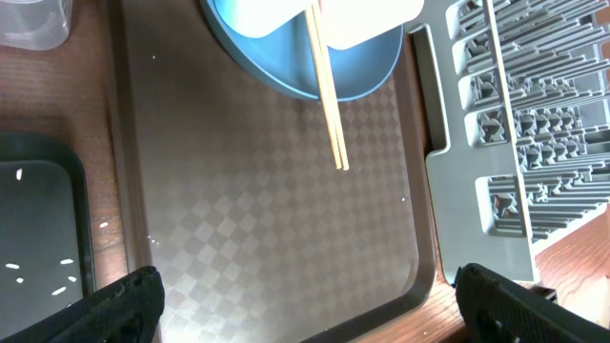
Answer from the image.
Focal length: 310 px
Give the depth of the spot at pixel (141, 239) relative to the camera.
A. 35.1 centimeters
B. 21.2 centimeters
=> B.
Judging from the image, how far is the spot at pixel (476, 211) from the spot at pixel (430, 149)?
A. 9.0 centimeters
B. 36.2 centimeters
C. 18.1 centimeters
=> A.
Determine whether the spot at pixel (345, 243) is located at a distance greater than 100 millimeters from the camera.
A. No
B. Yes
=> B.
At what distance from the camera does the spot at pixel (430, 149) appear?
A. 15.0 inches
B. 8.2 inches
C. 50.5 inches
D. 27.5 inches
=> A.
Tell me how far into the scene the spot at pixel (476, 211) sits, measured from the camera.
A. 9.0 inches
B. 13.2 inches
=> B.
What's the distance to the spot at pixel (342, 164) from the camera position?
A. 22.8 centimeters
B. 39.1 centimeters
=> A.
